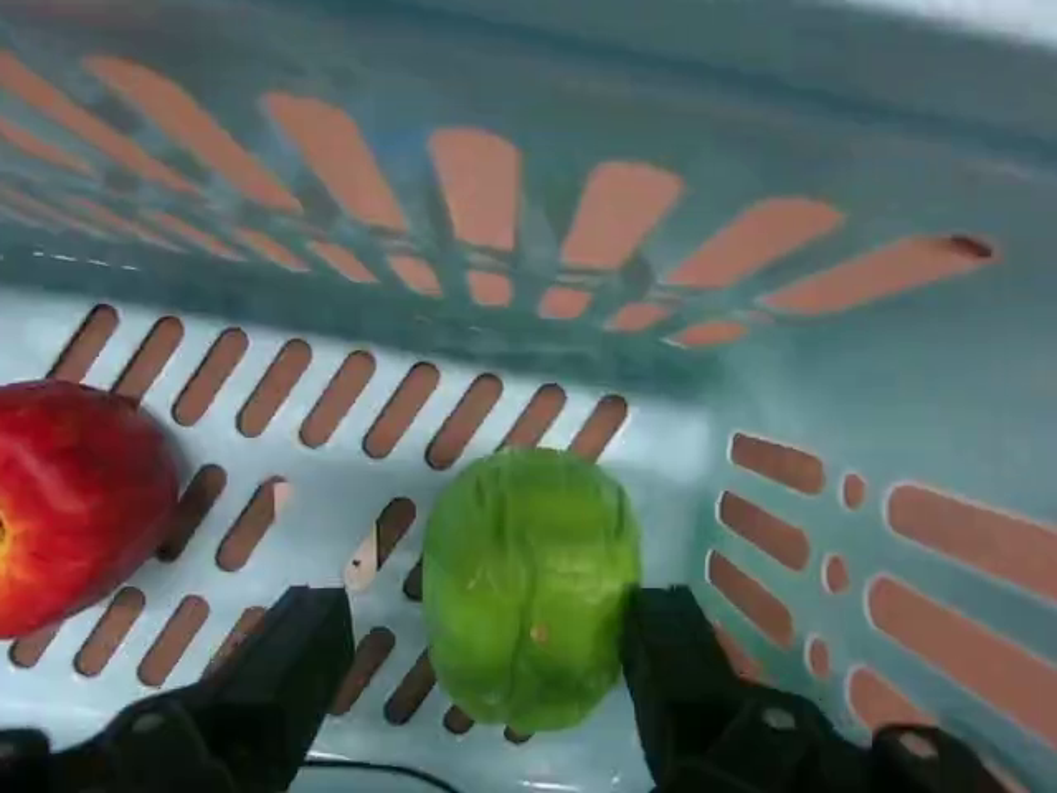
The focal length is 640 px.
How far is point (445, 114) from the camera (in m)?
0.071
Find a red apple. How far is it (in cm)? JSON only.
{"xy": [73, 494], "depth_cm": 16.1}
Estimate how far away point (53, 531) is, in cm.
15.9
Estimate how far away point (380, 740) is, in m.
0.225
